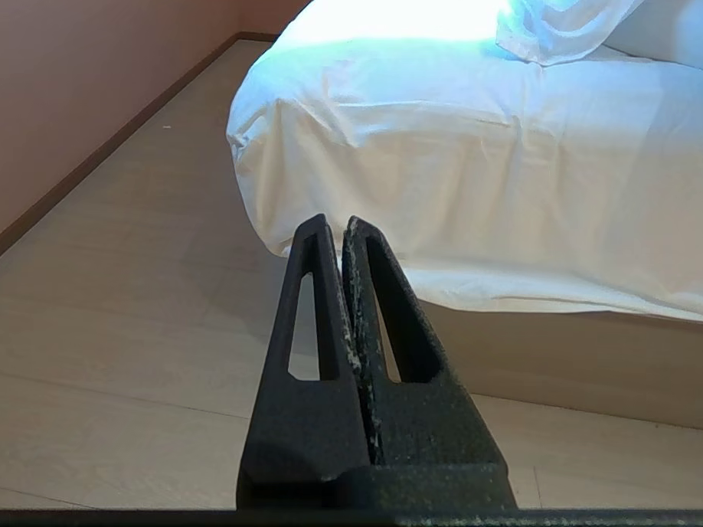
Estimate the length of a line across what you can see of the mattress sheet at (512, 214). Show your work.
True span ≈ 32.4 cm
Endpoints: (484, 310), (558, 65)
Span in pixels = √((558 − 484)² + (310 − 65)²) = 256 px
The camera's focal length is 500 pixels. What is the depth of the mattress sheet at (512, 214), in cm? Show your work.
Depth = focal length × true span ÷ span in pixels = 500 × 32.4 ÷ 256 = 63.3 cm
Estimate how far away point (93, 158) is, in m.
1.548
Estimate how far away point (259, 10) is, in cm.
269.5
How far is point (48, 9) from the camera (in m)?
1.273
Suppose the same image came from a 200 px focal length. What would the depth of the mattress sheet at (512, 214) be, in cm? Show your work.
Depth = focal length × true span ÷ span in pixels = 200 × 32.4 ÷ 256 = 25.3 cm
